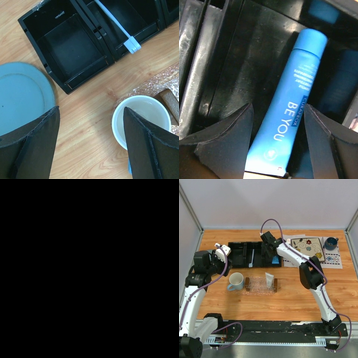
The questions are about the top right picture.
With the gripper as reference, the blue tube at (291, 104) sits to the right.
